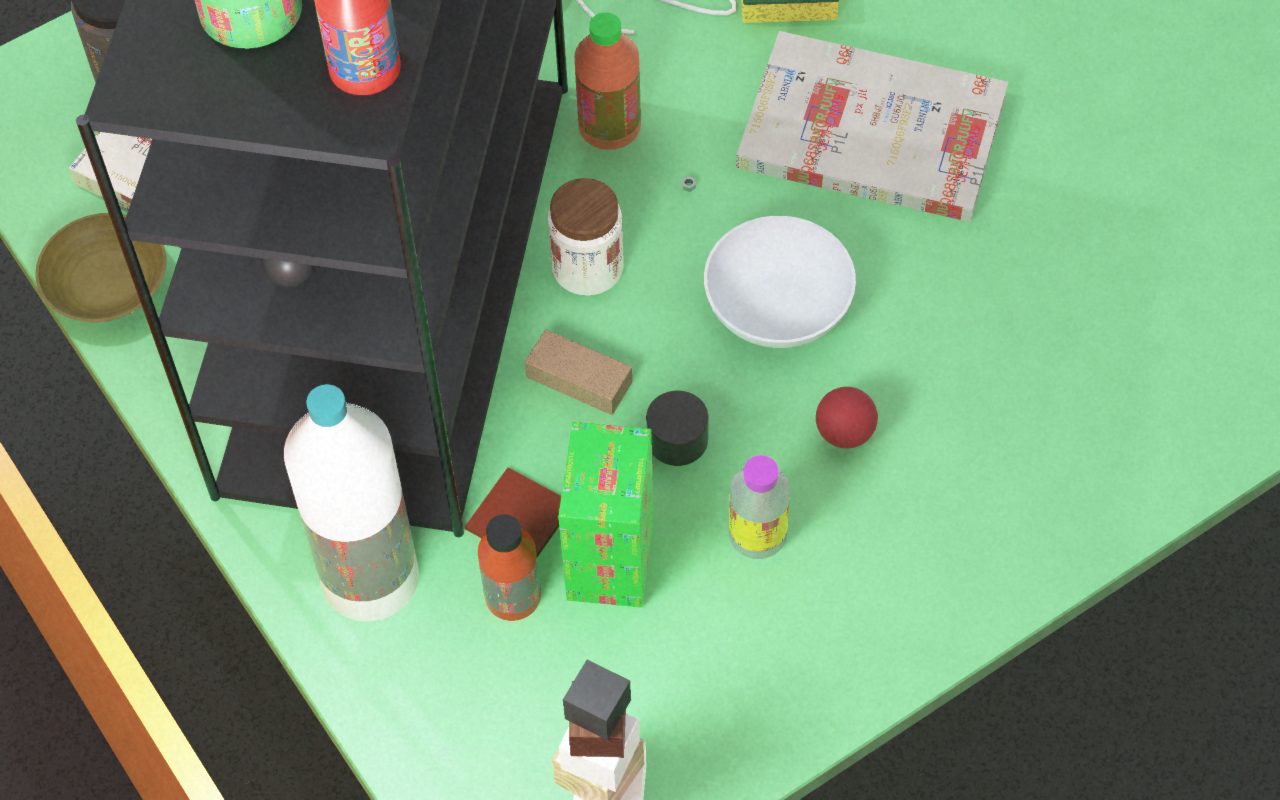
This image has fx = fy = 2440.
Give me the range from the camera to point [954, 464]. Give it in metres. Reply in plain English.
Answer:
Approximately 2.24 m.
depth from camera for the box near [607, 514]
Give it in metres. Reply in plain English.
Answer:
Depth: 2.03 m.
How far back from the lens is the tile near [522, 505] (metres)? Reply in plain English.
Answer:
Close to 2.22 m.
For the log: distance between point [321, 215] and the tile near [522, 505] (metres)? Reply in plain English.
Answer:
Around 0.44 m, point to point.
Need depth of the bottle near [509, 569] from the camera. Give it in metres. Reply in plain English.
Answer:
Around 2.08 m.
